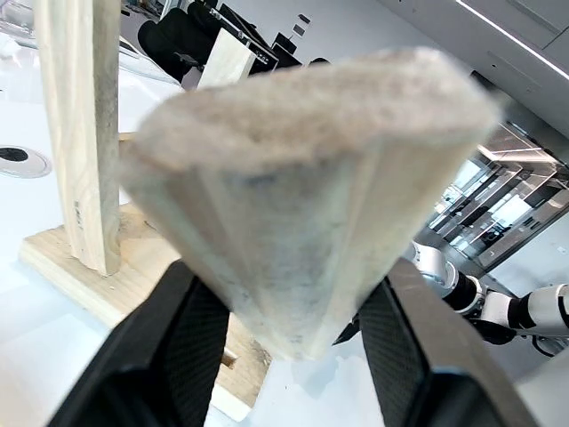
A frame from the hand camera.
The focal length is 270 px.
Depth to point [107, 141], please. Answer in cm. 16.5
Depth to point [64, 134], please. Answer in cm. 16.1
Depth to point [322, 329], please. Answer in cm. 8.6
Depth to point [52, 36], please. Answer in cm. 13.0
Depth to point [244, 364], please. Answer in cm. 25.5
